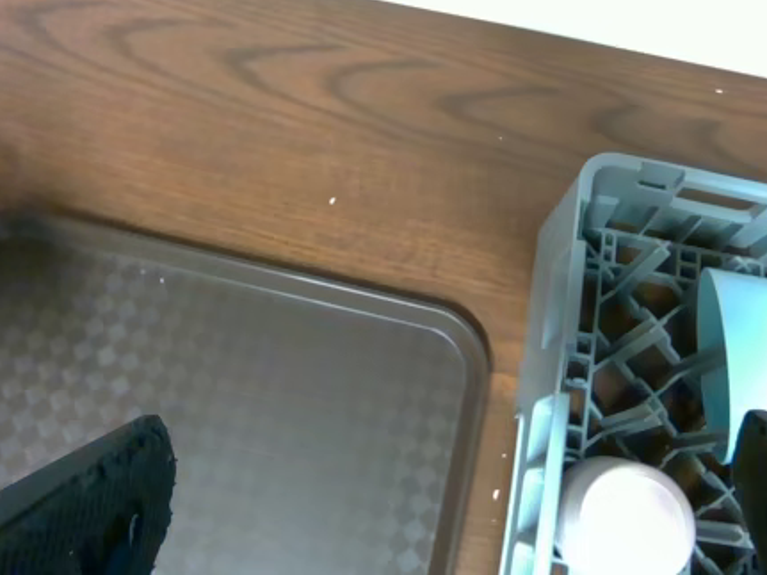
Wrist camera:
the light blue cup at (755, 362) depth (cm): 30.2
L/R of the light blue cup at (755, 362) w.r.t. gripper: right
